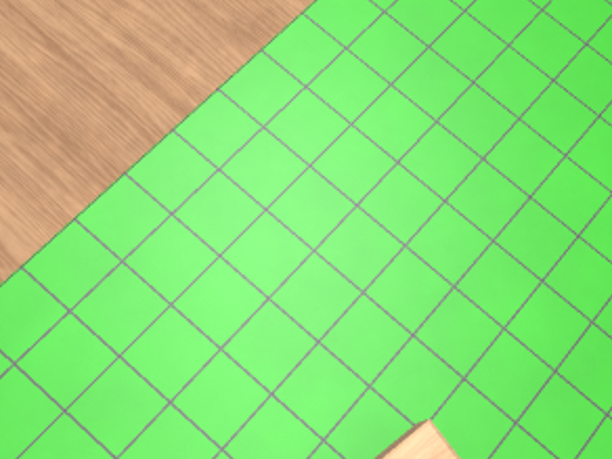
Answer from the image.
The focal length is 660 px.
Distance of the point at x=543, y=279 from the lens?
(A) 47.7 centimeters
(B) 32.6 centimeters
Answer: (B) 32.6 centimeters
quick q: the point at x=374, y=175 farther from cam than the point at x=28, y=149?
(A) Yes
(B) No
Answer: (B) No
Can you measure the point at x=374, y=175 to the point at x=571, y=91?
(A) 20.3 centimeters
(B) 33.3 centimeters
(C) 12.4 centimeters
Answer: (C) 12.4 centimeters
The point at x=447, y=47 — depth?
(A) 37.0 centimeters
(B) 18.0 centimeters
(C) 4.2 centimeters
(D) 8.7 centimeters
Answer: (A) 37.0 centimeters
